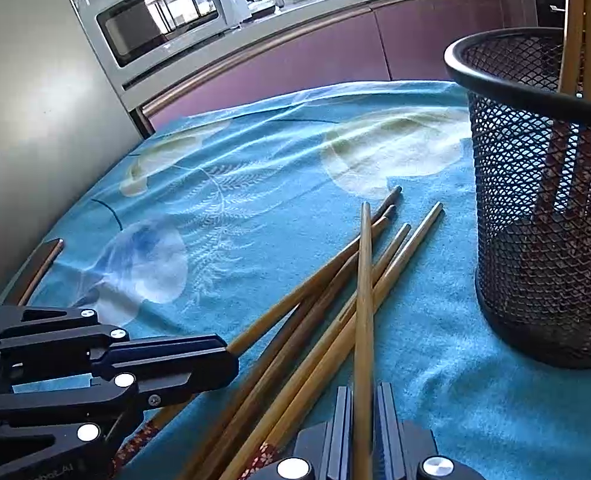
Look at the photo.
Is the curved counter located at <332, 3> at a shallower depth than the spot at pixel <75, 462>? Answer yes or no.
no
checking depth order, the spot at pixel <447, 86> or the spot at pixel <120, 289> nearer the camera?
the spot at pixel <120, 289>
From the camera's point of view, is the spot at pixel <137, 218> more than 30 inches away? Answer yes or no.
no
